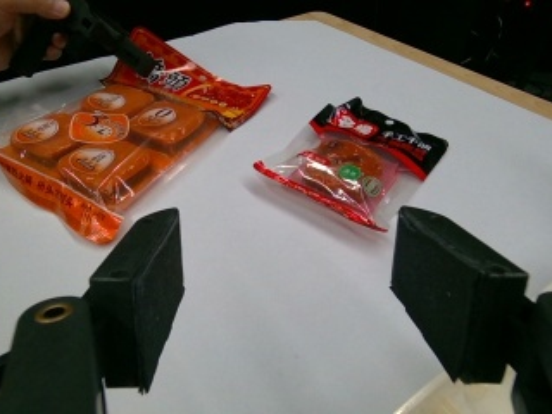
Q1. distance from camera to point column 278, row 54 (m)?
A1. That's 0.501 m.

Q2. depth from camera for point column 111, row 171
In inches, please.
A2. 11.5 in, roughly.

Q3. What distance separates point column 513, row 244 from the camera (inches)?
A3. 10.6 in, roughly.

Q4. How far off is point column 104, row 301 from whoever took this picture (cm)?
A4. Somewhere near 6.6 cm.

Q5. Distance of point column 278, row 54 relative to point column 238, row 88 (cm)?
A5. Somewhere around 11.4 cm.

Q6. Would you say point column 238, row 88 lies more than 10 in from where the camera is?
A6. Yes

